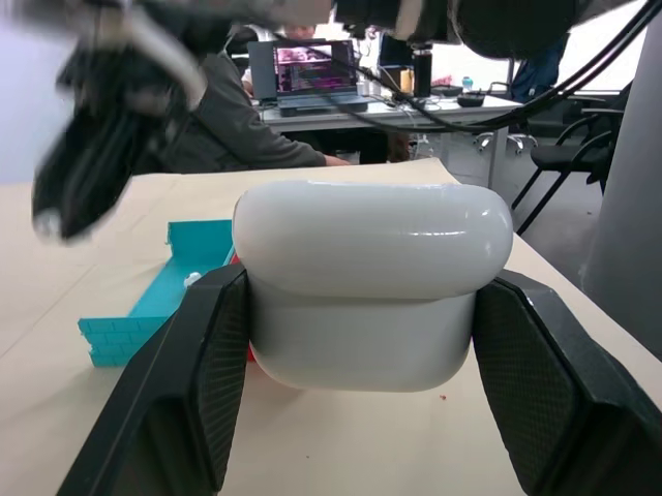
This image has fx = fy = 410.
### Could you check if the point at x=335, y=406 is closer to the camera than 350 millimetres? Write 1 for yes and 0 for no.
1

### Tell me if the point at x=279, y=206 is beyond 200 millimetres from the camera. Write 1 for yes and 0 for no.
0

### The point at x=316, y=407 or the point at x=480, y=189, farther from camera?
the point at x=316, y=407

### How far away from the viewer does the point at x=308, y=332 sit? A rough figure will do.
roughly 85 millimetres

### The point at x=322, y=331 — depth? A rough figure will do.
roughly 85 millimetres

